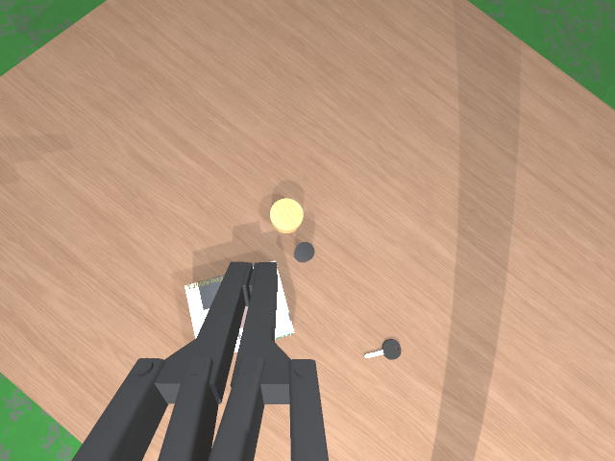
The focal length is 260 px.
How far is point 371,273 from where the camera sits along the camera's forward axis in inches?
15.67

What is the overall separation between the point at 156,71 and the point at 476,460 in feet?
2.497

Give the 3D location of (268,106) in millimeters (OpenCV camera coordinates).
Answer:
(-65, -208, 432)

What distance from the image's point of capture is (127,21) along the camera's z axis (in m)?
0.433

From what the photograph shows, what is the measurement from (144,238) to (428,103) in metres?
0.523

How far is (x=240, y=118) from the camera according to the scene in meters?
0.423

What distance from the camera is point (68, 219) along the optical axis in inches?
14.36

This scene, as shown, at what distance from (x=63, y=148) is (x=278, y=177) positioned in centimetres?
31.8

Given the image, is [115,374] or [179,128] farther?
[179,128]

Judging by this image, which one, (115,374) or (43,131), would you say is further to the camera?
(43,131)

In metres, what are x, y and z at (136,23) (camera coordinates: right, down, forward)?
(-0.287, -0.348, 0.434)

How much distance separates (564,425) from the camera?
0.386 metres

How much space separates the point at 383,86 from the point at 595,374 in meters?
0.582

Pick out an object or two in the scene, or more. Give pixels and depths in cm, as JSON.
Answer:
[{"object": "cylinder", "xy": [304, 252], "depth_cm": 35.9}, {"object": "key", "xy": [387, 350], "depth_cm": 37.6}]

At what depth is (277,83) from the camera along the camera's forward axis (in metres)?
0.442

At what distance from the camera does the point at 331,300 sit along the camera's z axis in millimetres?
384

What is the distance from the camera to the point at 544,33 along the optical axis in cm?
152.1

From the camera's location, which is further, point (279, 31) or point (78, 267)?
point (279, 31)
